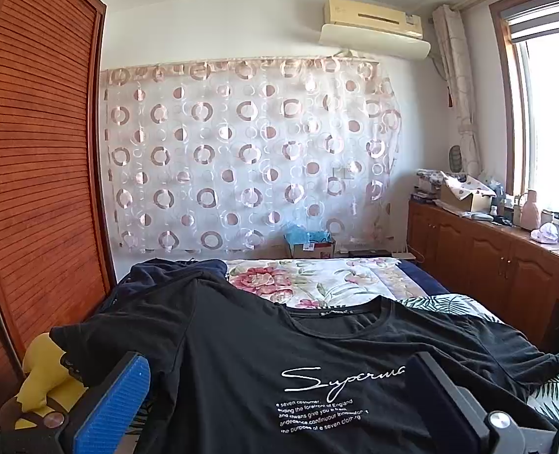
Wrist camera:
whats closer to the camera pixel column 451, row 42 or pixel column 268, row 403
pixel column 268, row 403
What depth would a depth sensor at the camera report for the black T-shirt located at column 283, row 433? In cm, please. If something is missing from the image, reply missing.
26.0 cm
